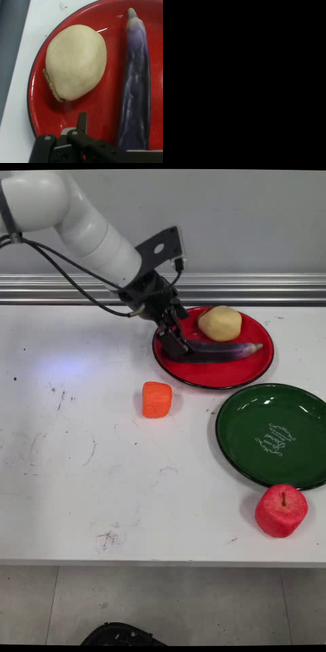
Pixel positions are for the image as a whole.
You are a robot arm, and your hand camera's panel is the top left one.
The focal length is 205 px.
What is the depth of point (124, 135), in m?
0.21
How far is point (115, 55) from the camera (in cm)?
28.5
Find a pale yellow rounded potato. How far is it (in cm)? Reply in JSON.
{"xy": [74, 63], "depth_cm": 22.2}
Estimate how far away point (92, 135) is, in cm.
25.6
